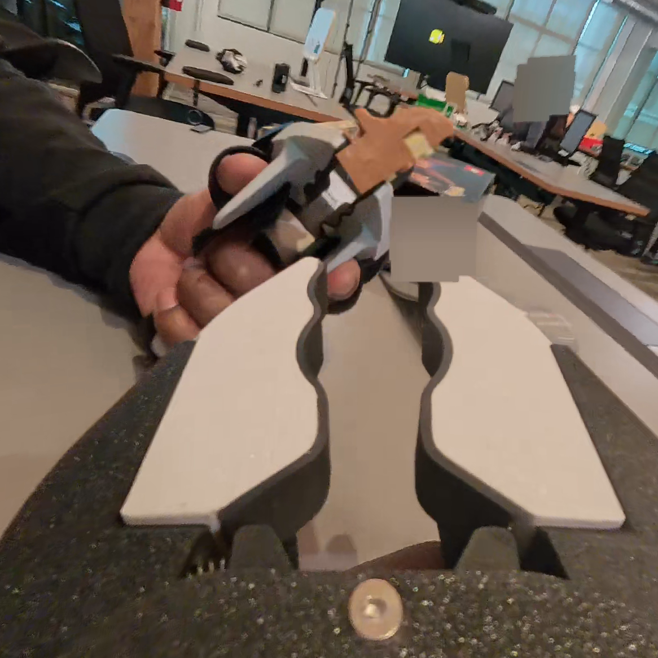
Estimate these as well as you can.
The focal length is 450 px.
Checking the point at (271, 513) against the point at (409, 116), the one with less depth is the point at (271, 513).
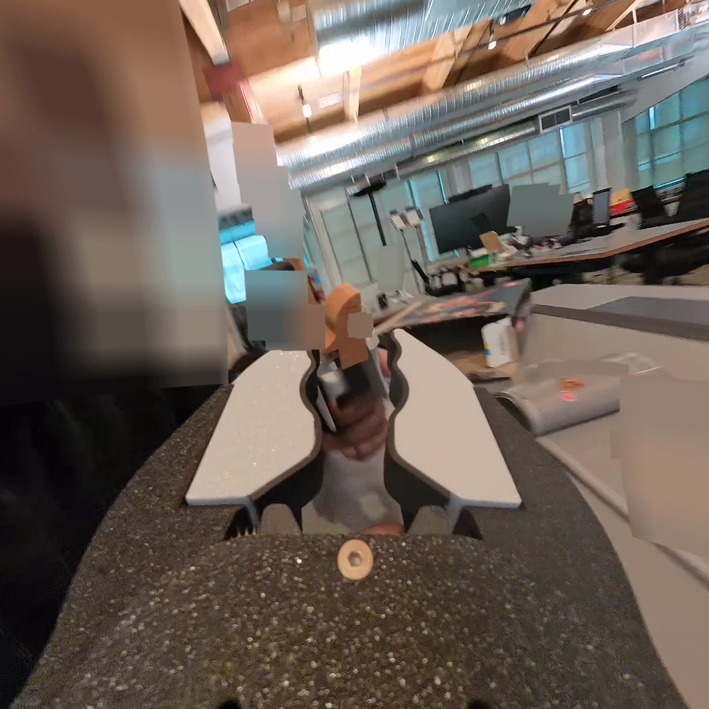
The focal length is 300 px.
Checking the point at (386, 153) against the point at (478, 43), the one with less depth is the point at (478, 43).
